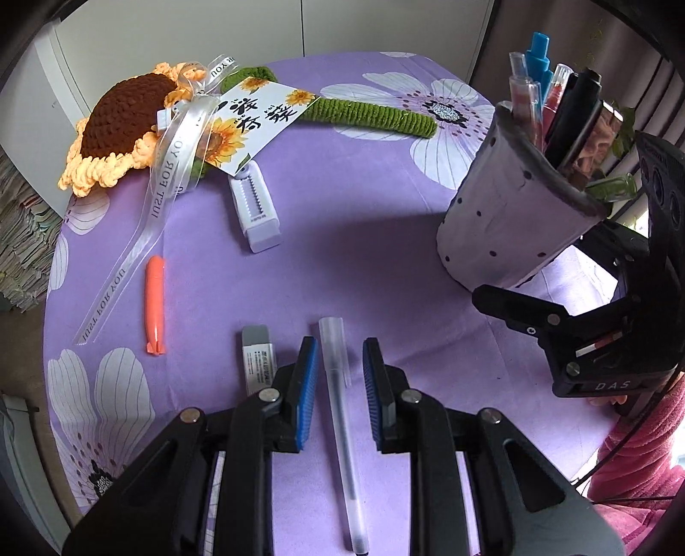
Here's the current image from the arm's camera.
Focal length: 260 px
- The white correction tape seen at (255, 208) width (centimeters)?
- 2.4 centimeters, roughly.
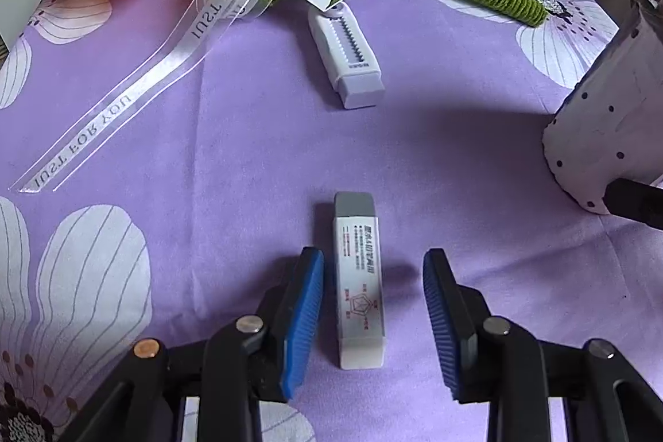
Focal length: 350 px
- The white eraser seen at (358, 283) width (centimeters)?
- 1.6 centimeters, roughly.
